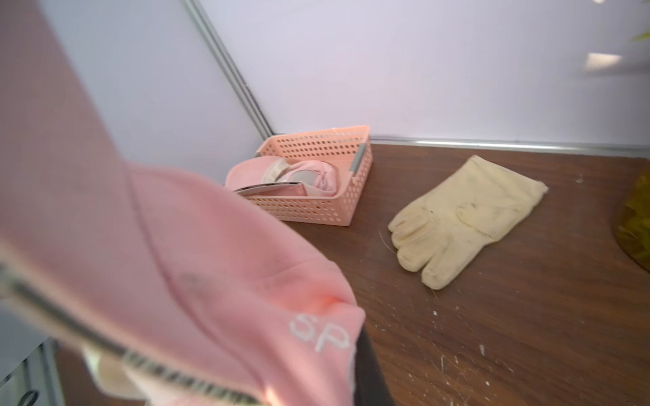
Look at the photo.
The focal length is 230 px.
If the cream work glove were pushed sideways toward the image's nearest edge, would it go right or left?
right
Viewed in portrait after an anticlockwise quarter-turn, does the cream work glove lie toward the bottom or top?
top
